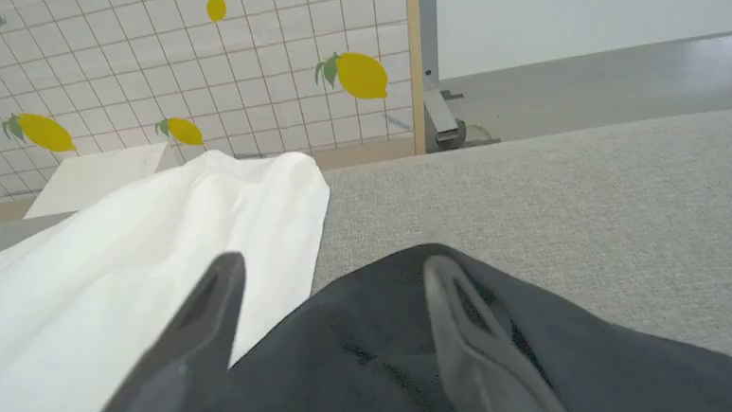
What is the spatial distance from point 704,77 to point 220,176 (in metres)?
1.072

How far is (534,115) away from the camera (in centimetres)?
98.6

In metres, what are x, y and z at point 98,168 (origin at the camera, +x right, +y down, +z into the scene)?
(-0.486, -0.070, 0.806)

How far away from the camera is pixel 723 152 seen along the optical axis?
1.018 feet

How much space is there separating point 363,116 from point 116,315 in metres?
0.650

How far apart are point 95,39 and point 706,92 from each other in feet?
3.718

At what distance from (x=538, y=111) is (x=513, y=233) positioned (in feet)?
2.645

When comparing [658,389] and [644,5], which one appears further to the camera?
[644,5]

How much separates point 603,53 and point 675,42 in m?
0.143

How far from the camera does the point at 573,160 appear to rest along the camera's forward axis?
0.320 m

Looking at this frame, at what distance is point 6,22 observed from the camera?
0.675m

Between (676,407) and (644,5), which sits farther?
(644,5)

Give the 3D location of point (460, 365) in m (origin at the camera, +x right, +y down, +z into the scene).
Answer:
(0.017, 0.029, 0.085)

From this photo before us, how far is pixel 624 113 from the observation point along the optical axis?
0.950 meters

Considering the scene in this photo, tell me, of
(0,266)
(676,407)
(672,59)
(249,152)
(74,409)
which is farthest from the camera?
(672,59)

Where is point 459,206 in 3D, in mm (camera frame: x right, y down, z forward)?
(57, 1, 292)

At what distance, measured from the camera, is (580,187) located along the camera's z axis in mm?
295

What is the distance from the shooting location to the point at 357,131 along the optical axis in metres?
0.853

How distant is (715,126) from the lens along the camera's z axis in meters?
0.335

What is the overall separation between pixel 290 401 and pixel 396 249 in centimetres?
10.8

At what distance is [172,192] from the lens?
31.7 cm

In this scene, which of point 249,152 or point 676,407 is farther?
point 249,152

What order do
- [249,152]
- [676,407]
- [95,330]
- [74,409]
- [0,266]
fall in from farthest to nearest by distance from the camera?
[249,152] → [0,266] → [95,330] → [74,409] → [676,407]
